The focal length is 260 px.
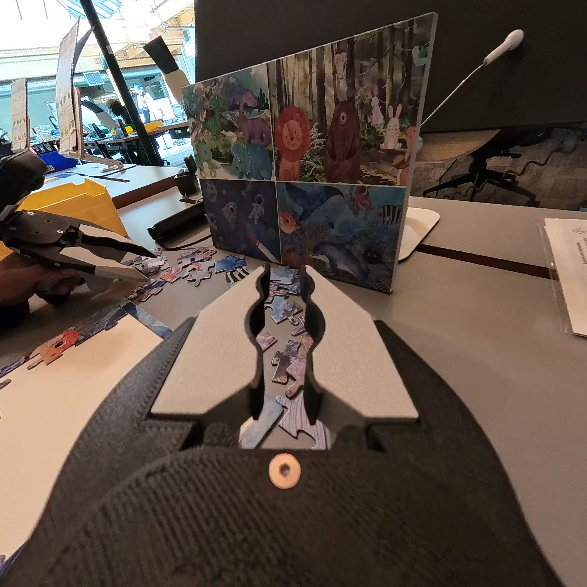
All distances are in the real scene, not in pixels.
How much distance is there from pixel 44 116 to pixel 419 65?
275.72 inches

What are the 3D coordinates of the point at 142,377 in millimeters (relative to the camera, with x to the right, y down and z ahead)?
(-42, 23, 72)

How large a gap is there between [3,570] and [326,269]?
335mm

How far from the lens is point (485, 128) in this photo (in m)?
0.215

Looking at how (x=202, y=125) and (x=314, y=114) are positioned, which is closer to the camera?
(x=314, y=114)

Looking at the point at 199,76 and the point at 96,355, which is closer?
the point at 96,355

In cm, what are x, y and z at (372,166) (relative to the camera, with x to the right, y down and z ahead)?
(7.1, -11.6, 24.0)

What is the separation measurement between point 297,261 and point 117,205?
2.333 feet

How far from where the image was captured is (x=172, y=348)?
8.1cm

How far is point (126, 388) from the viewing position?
6.8 cm

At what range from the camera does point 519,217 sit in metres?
0.372

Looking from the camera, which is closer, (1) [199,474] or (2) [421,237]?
(1) [199,474]

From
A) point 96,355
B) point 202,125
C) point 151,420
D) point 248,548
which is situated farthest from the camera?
point 202,125

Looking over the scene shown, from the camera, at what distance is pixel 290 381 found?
0.224 metres

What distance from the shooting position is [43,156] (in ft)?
5.155

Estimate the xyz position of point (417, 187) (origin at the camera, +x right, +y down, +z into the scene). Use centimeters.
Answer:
(107.8, -93.0, 230.7)

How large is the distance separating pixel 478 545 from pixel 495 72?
0.287m

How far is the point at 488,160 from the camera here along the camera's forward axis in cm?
242.6

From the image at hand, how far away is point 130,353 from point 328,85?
1.071ft

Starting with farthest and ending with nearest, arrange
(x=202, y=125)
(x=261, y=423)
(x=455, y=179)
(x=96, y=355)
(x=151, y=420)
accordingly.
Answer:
(x=455, y=179)
(x=202, y=125)
(x=96, y=355)
(x=261, y=423)
(x=151, y=420)

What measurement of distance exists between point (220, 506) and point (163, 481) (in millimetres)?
12

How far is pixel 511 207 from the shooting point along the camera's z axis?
0.394 m

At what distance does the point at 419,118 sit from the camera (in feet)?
0.683
